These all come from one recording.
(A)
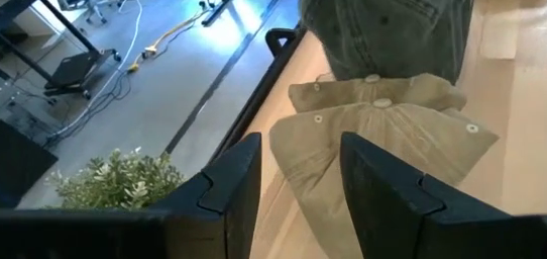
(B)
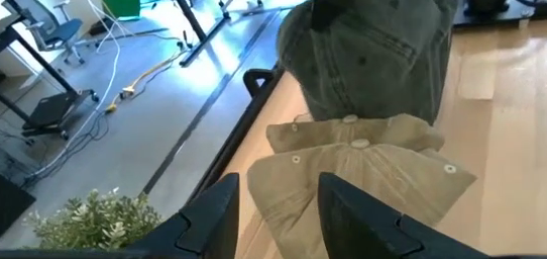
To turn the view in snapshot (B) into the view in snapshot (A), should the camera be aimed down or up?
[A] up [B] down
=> B
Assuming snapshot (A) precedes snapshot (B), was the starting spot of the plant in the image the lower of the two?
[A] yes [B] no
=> B
